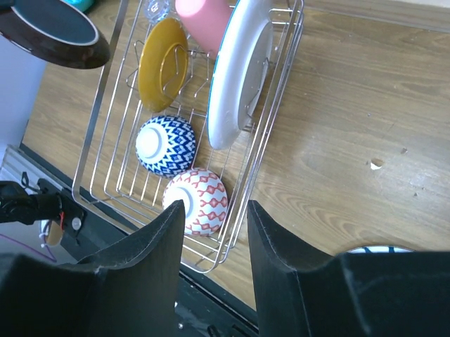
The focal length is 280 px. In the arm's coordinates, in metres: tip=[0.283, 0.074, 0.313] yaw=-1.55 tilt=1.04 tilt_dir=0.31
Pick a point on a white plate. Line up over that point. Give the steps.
White plate: pixel (241, 68)
Where the gripper would land: (309, 200)
Gap right in the image ≈ -0.029 m
Gap up in the image ≈ 0.134 m
Image right, in the arm's axes = (cos(yaw), sin(yaw)) = (cos(-1.55), sin(-1.55)) = (0.021, -1.000)
Image up, in the arm's axes = (-sin(yaw), cos(yaw)) = (1.000, 0.021)
Move = gap right · image right + gap up · image up = -0.029 · (0.021, -1.000) + 0.134 · (1.000, 0.021) = (0.133, 0.032) m
Goal = tip + move = (0.283, 0.074) + (0.133, 0.032) = (0.416, 0.106) m
Length of the move = √(0.133² + 0.032²) = 0.137 m
Already lined up (within 0.02 m)? 0.137 ≥ 0.02, so no
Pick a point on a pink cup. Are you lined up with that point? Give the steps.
Pink cup: pixel (205, 17)
Where the gripper would land: (309, 200)
Gap right in the image ≈ -0.106 m
Gap up in the image ≈ 0.250 m
Image right, in the arm's axes = (cos(yaw), sin(yaw)) = (cos(-1.55), sin(-1.55)) = (0.021, -1.000)
Image up, in the arm's axes = (-sin(yaw), cos(yaw)) = (1.000, 0.021)
Move = gap right · image right + gap up · image up = -0.106 · (0.021, -1.000) + 0.250 · (1.000, 0.021) = (0.248, 0.111) m
Goal = tip + move = (0.283, 0.074) + (0.248, 0.111) = (0.531, 0.185) m
Length of the move = √(0.248² + 0.111²) = 0.272 m
Lined up (within 0.02 m)? 0.272 ≥ 0.02, so no
